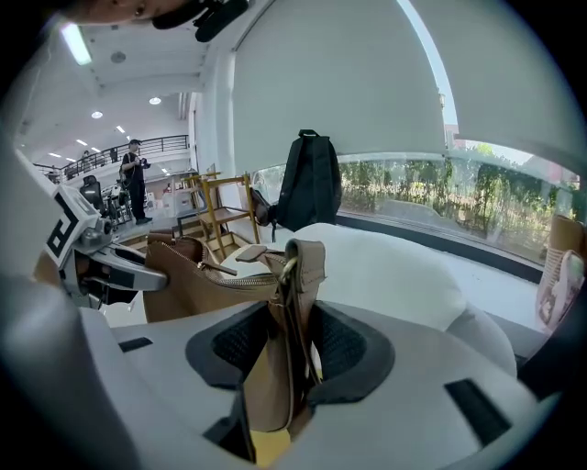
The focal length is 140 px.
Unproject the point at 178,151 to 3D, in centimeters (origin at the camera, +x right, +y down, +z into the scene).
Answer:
(-597.9, -418.1, 535.1)

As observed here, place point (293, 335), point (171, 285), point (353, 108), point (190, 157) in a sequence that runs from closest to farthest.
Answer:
point (293, 335)
point (171, 285)
point (353, 108)
point (190, 157)

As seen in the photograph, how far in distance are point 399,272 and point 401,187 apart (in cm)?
63.0

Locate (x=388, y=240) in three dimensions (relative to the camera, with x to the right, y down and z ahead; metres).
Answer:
(0.199, 0.020, 0.257)

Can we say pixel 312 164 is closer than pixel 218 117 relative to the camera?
Yes

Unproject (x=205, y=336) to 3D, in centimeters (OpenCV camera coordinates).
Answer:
(-4.4, 5.2, 5.2)

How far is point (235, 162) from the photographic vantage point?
4.637ft

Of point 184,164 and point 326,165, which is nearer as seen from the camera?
point 326,165

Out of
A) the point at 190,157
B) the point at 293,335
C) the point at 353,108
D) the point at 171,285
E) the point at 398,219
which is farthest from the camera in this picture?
the point at 190,157

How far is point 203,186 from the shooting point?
23.74 inches

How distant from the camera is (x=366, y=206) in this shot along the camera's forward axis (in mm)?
786

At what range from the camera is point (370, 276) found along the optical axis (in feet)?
0.835

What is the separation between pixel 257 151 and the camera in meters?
1.049

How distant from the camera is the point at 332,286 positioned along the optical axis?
0.291m

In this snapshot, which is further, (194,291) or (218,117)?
(218,117)

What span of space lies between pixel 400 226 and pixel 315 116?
2.226ft

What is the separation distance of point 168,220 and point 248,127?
2.034 meters

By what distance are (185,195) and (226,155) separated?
160.6 cm

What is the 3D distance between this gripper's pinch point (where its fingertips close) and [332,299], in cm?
22.1

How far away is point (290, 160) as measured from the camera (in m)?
0.663

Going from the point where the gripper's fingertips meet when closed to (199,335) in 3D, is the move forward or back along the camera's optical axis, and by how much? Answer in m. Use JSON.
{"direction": "back", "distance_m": 0.056}

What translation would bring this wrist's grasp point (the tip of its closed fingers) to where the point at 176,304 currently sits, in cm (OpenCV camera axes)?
(-15.8, 5.0, 4.1)

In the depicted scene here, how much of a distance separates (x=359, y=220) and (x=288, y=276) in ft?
2.099

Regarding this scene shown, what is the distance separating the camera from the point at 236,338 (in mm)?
67

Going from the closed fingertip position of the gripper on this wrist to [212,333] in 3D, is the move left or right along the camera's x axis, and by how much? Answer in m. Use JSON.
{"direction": "left", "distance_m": 0.035}

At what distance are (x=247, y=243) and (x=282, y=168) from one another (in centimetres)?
67.9

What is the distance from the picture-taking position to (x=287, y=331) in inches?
3.61
